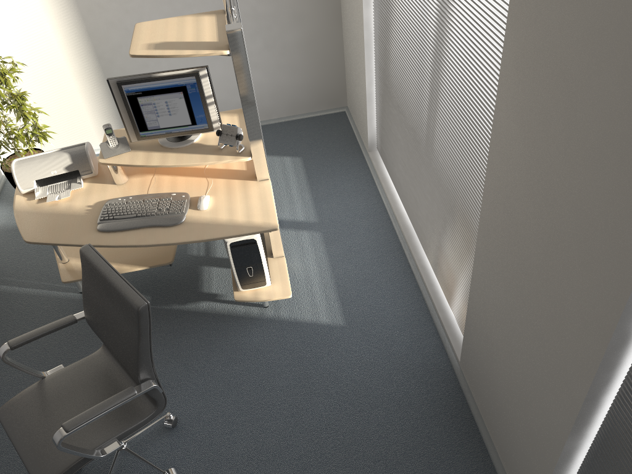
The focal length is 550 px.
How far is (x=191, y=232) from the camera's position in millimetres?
2724

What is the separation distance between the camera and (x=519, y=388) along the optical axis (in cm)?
206

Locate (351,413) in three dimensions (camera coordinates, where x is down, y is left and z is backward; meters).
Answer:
(0.88, -0.18, -2.72)

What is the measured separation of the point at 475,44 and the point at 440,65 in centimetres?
42

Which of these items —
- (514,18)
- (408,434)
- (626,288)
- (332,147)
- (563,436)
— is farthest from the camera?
(332,147)

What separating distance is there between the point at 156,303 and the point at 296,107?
226 centimetres

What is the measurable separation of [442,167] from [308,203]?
144cm

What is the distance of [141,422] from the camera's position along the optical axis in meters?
2.24

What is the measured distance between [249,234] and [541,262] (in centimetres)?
143

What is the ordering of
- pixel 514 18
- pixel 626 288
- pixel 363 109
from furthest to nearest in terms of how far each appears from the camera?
1. pixel 363 109
2. pixel 514 18
3. pixel 626 288

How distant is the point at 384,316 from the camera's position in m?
3.15

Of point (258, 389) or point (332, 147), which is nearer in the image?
point (258, 389)

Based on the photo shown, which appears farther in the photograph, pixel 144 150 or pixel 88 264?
pixel 144 150

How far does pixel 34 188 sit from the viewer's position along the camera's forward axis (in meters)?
3.09

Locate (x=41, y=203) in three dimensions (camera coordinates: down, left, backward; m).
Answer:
(-0.19, 1.52, -3.04)

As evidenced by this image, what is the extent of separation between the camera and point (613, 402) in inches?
64.0

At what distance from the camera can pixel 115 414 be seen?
226 centimetres

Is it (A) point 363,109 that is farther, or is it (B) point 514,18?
(A) point 363,109

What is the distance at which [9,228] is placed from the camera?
4.10 metres

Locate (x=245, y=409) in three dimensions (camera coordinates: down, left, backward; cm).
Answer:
(88, 36, -279)

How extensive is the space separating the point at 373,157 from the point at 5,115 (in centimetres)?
278

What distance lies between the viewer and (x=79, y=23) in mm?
4076

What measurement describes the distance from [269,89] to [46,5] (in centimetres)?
176
